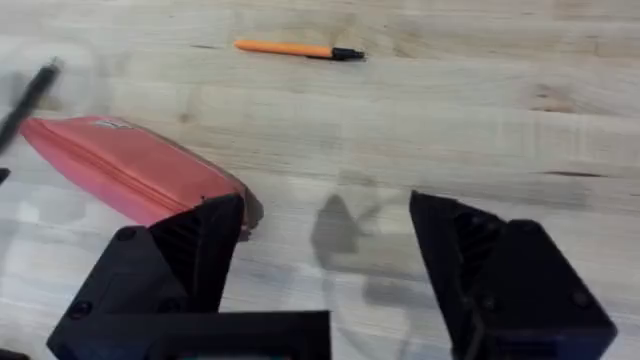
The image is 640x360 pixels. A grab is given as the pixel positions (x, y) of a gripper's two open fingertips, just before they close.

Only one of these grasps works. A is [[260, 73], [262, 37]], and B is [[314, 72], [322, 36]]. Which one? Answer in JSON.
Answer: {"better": "B", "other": "off_balance"}

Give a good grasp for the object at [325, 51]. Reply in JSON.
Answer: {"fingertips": [[299, 65], [305, 39]]}

